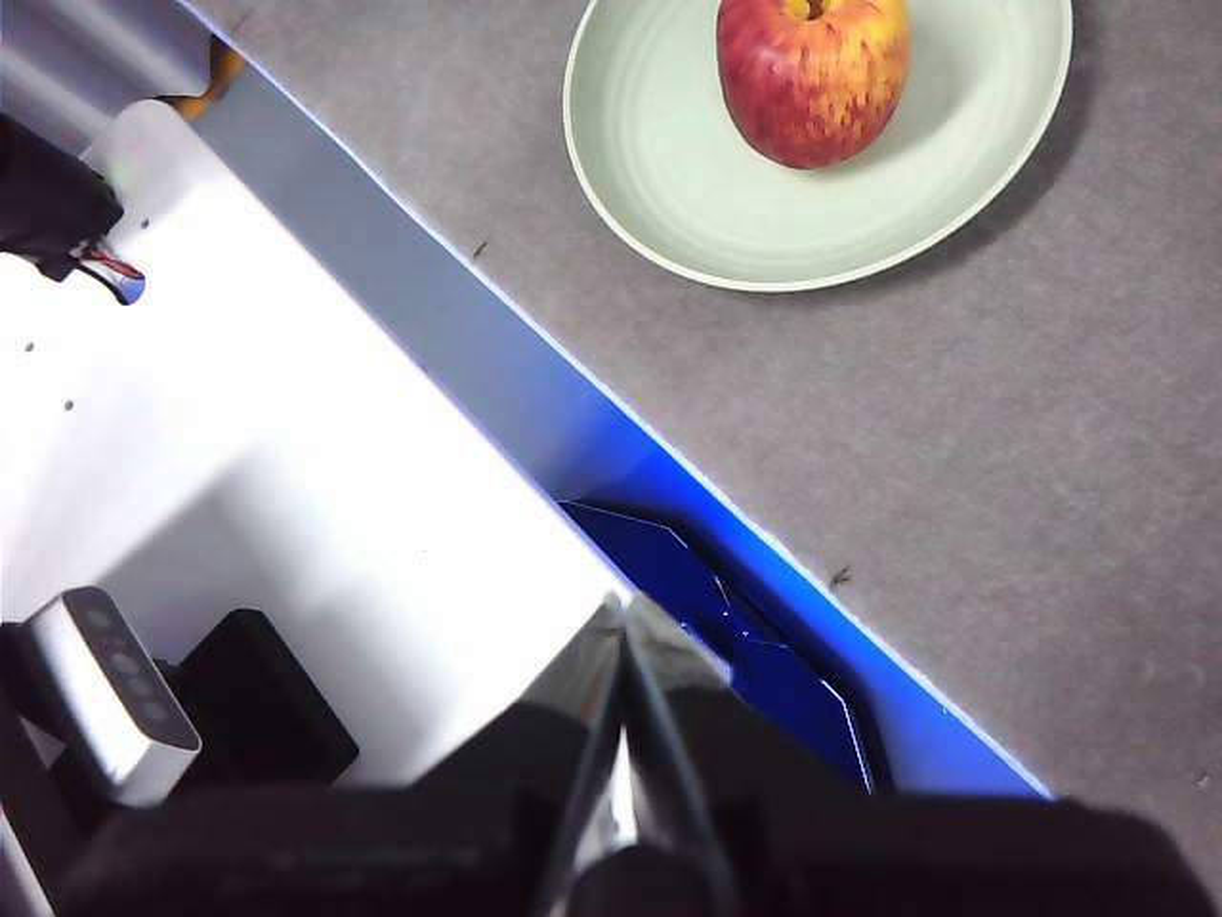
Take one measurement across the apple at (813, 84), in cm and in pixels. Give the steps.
Actual size ≈ 6.4 cm
Opposite edges: (722, 84), (904, 84)
Size in the image = 904 - 722 = 182 px
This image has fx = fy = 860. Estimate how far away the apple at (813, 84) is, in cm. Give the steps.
Depth = focal length * actual size / size in the image = 860 * 6.4 / 182 = 30.2 cm
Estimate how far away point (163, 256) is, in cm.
45.0
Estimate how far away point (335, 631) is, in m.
0.370
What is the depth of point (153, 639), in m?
0.396
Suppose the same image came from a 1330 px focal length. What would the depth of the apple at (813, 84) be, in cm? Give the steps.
Depth = focal length * actual size / size in the image = 1330 * 6.4 / 182 = 46.8 cm
